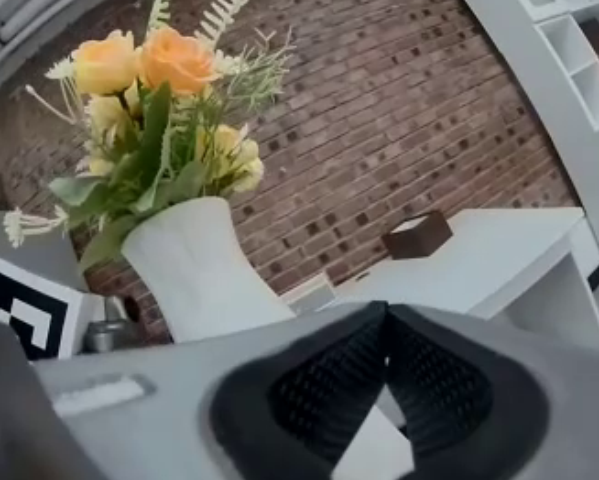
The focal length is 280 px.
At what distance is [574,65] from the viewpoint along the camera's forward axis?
67.1 cm

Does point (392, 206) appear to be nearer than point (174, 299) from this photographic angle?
No

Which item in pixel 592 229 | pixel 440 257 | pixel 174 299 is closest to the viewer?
pixel 174 299

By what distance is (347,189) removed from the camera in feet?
3.46

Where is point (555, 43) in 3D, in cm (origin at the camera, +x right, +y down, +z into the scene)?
(113.3, -86.1, 68.4)

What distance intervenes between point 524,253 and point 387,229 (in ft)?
2.08

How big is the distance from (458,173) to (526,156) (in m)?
0.39

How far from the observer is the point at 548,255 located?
0.42 meters

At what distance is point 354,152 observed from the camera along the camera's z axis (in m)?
1.03

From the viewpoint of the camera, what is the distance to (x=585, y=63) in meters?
0.62

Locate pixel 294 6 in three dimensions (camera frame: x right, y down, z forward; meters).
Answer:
(-0.090, -1.030, 0.994)

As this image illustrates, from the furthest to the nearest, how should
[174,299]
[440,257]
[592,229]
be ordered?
[592,229] > [440,257] > [174,299]

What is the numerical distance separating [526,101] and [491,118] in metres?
0.25

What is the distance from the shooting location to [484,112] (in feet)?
3.11

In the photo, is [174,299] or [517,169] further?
[517,169]

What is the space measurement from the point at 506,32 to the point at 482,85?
0.28 meters

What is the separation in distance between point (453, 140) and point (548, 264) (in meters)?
0.74

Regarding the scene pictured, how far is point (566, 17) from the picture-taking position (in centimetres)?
56.5

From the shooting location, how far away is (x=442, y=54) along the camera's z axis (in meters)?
0.94

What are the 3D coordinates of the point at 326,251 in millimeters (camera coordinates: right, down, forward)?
(103, 47, 1087)

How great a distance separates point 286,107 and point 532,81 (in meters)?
1.10

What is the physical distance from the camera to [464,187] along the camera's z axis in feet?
3.28
